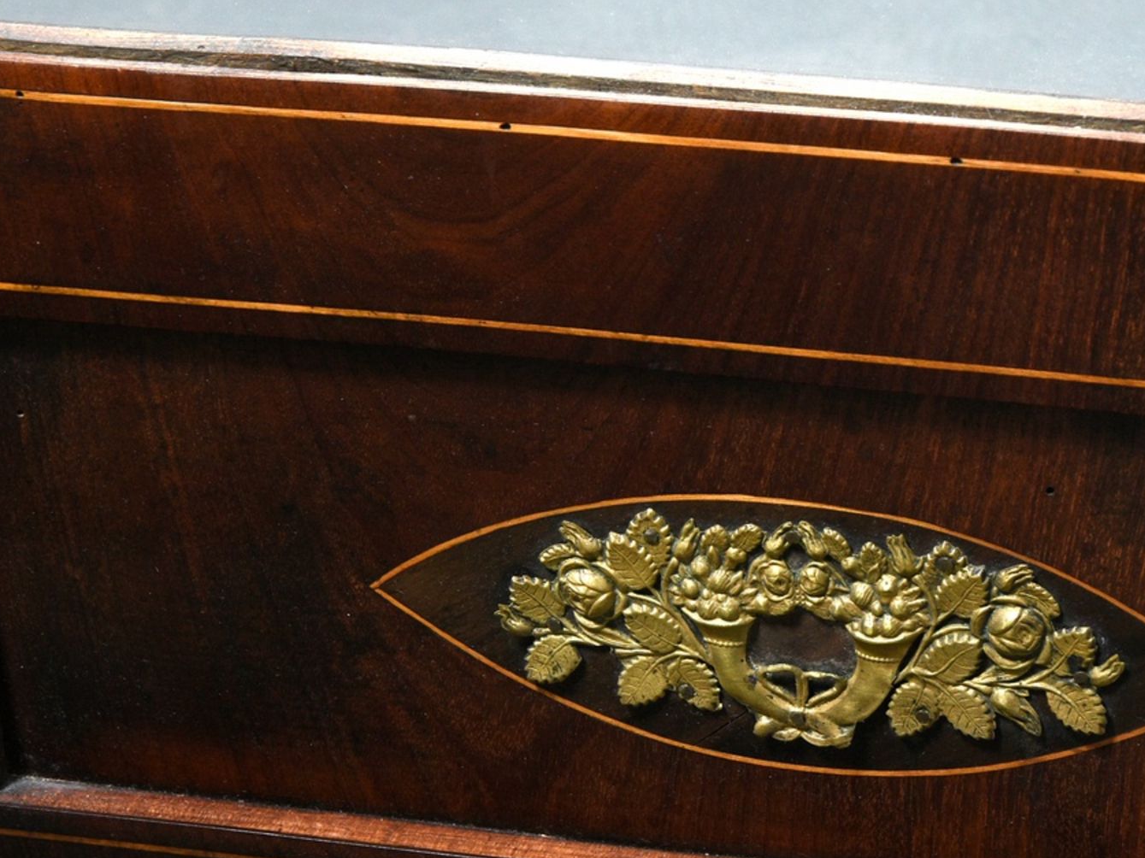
**Give me the depth of pixel <56, 8>. I need it in millimetres. No need to be exact. Say it as you would aloud.**
Seven hundred forty-nine millimetres.

**Depth to the pointed oval marquetry outline at pixel <819, 626>, please. I need it in millimetres. No need to be exact. Say it as you would aloud.**
Seven hundred fifty-six millimetres.

**What's the distance from my viewpoint to the brass cornucopia ornament at pixel <824, 577> (millimetres)? No need to be exact. Say it as you would aloud.**
Seven hundred forty-nine millimetres.

**Could you estimate how far pixel <793, 386> is from the camera (millimetres)? No need to be exact. Say it as you would aloud.**
Seven hundred thirty-three millimetres.

**What depth would a depth sensor at the camera report for pixel <725, 51> (millimetres)? No need to be exact. Say it as you would aloud.**
Seven hundred twenty-four millimetres.

**What's the spatial distance between the brass cornucopia ornament at pixel <824, 577> and the pointed oval marquetry outline at pixel <819, 626> (millimetres)? No need to be exact. Say it as you would aloud.**
Fourteen millimetres.

